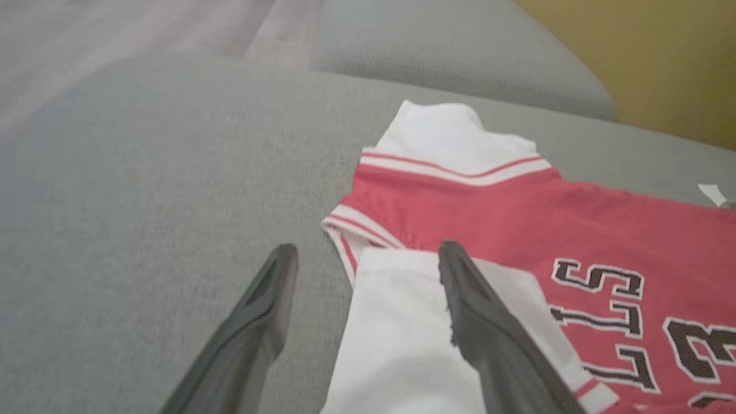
Operator: Give me the depth of the white sleeve at (403, 385). Answer in cm. Digits only.
Robot: 15.7
Operator: How far back is pixel (216, 120) relative to pixel (348, 205), as seen by the camera (cm)? Digits only.
Robot: 6.1
Operator: How far into the scene is pixel (7, 3), counting from the camera (cm)? Digits only.
Robot: 124.5
Operator: How far does the camera sit from pixel (176, 317) (cm)? Digits only.
Robot: 17.5
